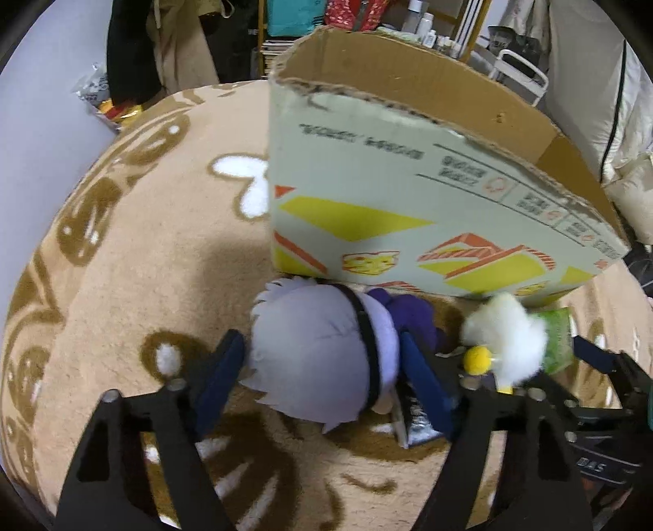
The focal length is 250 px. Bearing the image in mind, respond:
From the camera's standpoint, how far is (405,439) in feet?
0.338

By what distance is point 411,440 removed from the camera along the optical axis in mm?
102

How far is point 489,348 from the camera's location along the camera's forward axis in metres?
0.106

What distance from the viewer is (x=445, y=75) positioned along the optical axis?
5.27 inches

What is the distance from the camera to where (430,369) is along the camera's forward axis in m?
0.079

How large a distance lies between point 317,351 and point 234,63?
3.389 feet

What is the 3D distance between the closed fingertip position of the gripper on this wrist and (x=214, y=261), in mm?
78

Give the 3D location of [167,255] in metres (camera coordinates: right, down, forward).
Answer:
(-0.102, -0.007, 0.142)

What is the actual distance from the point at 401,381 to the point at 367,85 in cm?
20.1

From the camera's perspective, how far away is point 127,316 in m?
0.122

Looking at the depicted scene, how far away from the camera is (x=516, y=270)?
0.112 meters

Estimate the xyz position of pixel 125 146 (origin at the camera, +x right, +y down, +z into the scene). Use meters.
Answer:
(-0.251, -0.153, 0.218)

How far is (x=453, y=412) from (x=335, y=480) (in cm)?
9.1

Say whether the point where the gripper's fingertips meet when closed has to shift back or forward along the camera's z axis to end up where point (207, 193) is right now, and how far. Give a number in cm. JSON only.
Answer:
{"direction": "forward", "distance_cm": 3.8}

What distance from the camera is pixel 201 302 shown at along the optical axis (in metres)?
0.132

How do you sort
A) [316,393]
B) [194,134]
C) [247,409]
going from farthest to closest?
[194,134], [247,409], [316,393]

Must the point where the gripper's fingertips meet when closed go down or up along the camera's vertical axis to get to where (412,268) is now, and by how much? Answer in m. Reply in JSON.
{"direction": "up", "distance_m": 0.033}

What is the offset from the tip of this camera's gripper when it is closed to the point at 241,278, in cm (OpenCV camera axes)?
(-4.7, -2.8, 1.1)

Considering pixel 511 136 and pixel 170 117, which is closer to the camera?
pixel 511 136

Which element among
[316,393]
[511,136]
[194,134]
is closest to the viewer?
[316,393]

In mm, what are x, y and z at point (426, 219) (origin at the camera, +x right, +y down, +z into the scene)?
(39, -18, 89)

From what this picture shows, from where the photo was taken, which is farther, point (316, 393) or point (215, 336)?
point (215, 336)

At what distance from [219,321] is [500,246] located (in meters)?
0.149

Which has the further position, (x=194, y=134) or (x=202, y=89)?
(x=202, y=89)

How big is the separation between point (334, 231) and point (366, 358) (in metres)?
0.052

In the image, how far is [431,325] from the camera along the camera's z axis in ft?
0.372

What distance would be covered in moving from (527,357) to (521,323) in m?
0.019
